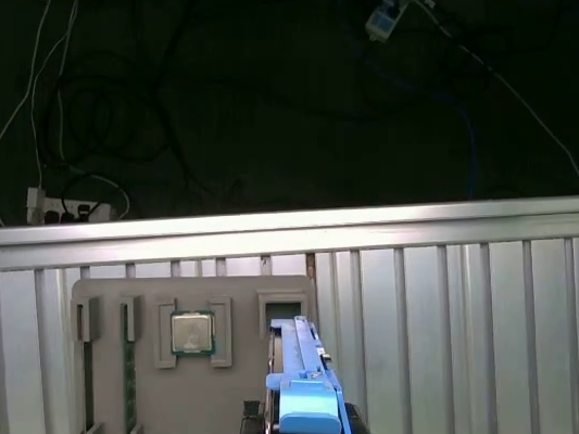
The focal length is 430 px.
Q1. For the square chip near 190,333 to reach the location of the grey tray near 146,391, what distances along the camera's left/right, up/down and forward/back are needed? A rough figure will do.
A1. Left: 0.04m, down: 0.05m and forward: 0.01m.

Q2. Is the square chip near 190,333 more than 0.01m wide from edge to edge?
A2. Yes.

